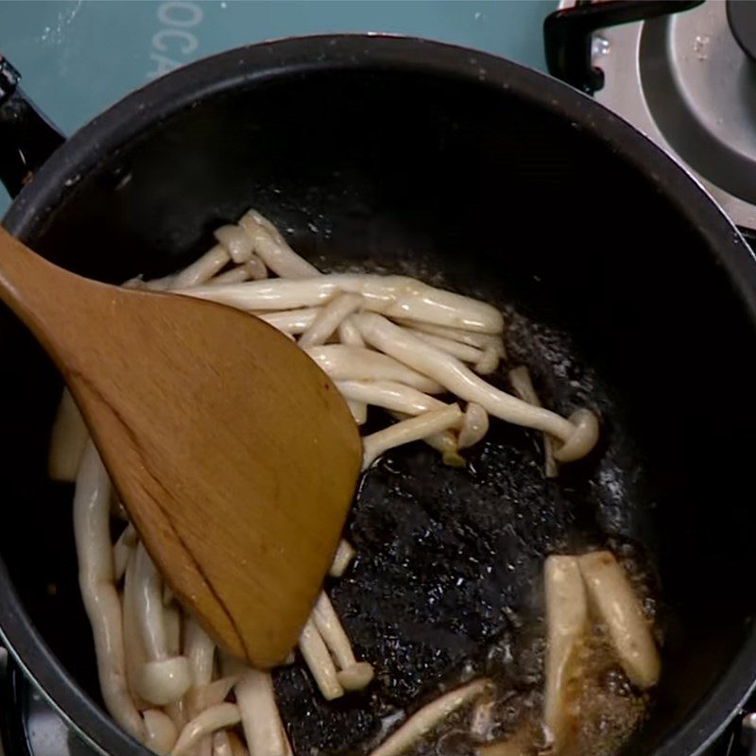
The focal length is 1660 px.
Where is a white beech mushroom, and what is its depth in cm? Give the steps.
Position in the image: (369, 289)
Edge pixels: (182, 289), (500, 315)
Size in pixels = sqrt((500 - 182)^2 + (315 - 289)^2) = 319 px
Actual size ≈ 8.3 cm
Depth = focal length * actual size / size in pixels = 1660 * 8.3 / 319 = 43.2 cm
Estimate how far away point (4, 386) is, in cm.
38.1
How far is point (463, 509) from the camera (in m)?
0.428
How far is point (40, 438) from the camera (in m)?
0.405
